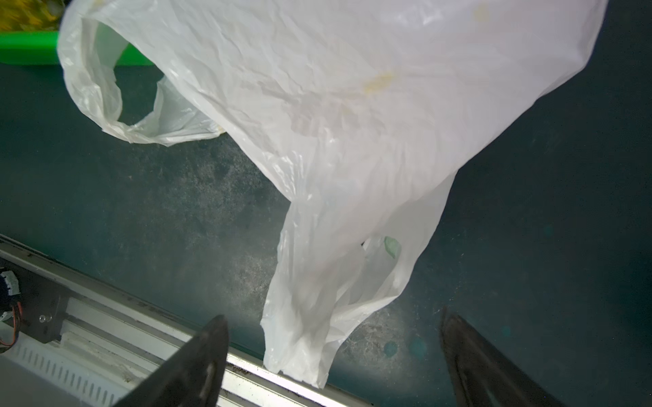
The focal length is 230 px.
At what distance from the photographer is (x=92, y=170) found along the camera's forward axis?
328mm

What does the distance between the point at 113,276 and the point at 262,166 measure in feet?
1.110

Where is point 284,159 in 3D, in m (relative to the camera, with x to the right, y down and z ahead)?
(-0.027, -0.020, 0.125)

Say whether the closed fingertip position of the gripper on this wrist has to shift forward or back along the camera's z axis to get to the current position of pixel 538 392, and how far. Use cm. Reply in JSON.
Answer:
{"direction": "back", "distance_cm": 4.1}

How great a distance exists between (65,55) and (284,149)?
207 mm

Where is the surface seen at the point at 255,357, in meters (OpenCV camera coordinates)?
(-0.093, 0.176, 0.271)

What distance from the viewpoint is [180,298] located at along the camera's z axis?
0.292 m

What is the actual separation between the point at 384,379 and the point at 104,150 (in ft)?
1.513

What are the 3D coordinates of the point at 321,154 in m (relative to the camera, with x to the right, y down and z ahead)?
(-0.006, -0.022, 0.123)

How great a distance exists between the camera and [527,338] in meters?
0.225

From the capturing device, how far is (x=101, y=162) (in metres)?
0.326

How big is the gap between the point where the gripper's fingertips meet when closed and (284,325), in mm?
44

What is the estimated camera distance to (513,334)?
227 mm

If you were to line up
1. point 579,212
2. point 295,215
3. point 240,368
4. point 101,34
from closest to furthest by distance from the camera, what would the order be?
1. point 295,215
2. point 101,34
3. point 579,212
4. point 240,368

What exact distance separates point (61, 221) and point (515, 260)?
58.8 cm

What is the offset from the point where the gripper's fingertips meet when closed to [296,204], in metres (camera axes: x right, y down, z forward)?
(-0.021, -0.048, 0.029)

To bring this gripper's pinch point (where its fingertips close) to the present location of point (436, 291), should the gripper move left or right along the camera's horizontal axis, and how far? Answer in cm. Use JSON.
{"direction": "right", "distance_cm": 10.8}

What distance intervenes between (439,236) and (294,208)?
0.184 metres

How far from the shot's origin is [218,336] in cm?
8.6

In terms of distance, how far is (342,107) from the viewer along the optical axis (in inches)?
5.04

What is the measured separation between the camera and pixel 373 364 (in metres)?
0.248

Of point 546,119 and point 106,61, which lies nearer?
point 106,61

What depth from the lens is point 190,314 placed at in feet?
0.947

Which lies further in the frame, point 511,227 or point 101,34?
point 511,227

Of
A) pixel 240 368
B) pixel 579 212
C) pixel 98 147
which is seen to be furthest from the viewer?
pixel 98 147

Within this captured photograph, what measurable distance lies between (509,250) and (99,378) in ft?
1.721

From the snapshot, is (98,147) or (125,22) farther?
(98,147)
